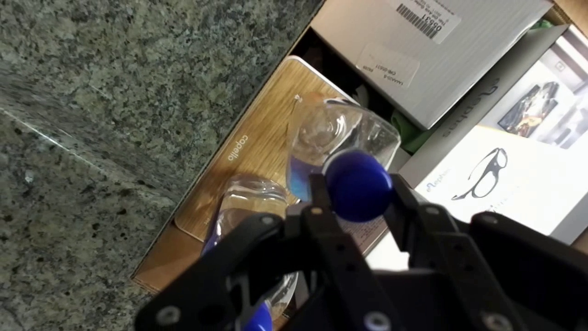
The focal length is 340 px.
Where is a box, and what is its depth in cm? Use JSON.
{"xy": [421, 46], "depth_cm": 28.7}
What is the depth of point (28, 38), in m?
0.431
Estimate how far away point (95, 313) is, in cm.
41.5
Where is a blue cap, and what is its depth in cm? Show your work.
Pixel: (358, 177)
Edges: (351, 150), (368, 220)
Size in the image = sqrt((368 - 351)^2 + (220 - 150)^2) = 72 px
Physical size ≈ 3.4 cm
Depth = focal length * physical size / size in the image = 340 * 3.4 / 72 = 16.1 cm
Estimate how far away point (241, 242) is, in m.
0.108
